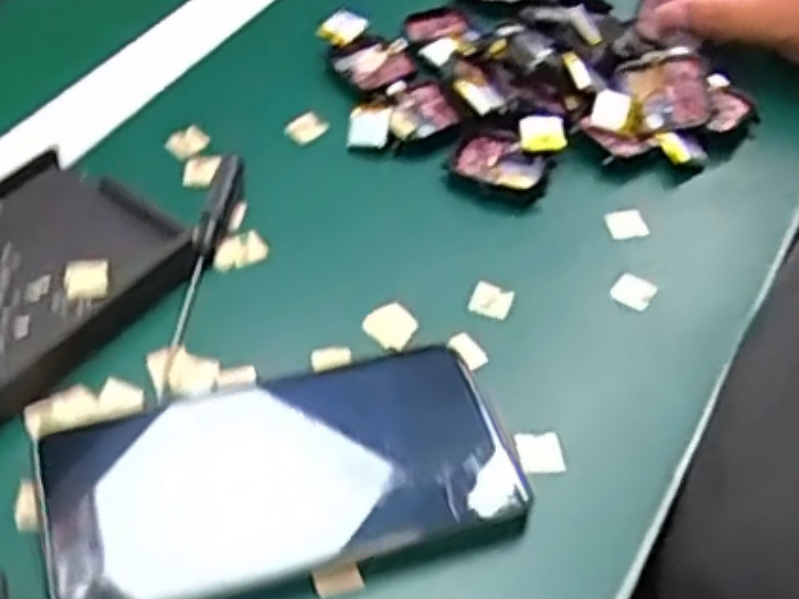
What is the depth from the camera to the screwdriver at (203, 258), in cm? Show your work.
Edge pixels: (237, 155), (162, 401)
Physical size across the view ≈ 10.8 cm
Size in the image = √((237 − 162)² + (401 − 155)²) = 257 px
Focal length ≈ 1080 px
Depth = focal length × physical size / size in the image = 1080 × 10.8 / 257 = 45.4 cm
